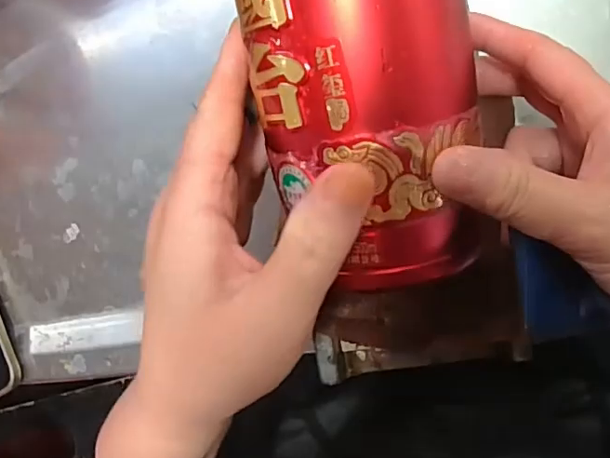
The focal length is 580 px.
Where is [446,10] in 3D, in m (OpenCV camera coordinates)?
(0.049, -0.078, 0.189)

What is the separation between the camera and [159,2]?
13.09 inches

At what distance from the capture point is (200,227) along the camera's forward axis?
190 millimetres

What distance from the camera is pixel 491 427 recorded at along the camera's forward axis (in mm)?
298

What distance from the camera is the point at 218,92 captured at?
20.7cm

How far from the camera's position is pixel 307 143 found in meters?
0.19

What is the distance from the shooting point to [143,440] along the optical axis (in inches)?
8.37

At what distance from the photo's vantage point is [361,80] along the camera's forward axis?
19.8 cm

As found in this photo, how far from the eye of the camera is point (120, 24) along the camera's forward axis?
0.34 metres

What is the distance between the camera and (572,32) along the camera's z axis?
0.27 meters
